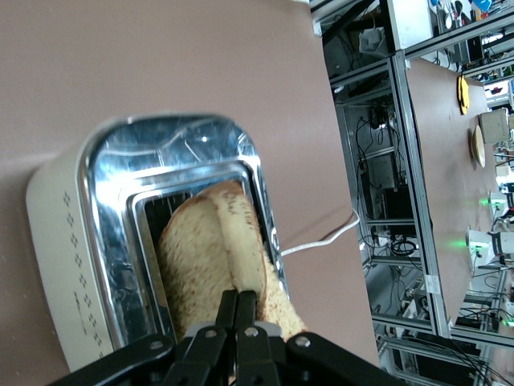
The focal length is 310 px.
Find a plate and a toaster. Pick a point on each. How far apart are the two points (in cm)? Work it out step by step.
Plate: pixel (477, 141), depth ~ 197.6 cm
Toaster: pixel (102, 201), depth ~ 17.9 cm
Gap across the image ~ 153.3 cm
Depth gap = 197.6 - 17.9 = 179.7 cm
Distance = sqrt(gap across the image**2 + depth gap**2) = sqrt(153.3**2 + 179.7**2) = 236.2 cm
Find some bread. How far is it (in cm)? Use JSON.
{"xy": [211, 253], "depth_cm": 17.5}
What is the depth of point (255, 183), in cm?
26.9
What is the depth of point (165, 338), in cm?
11.3
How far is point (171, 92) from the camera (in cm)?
42.5
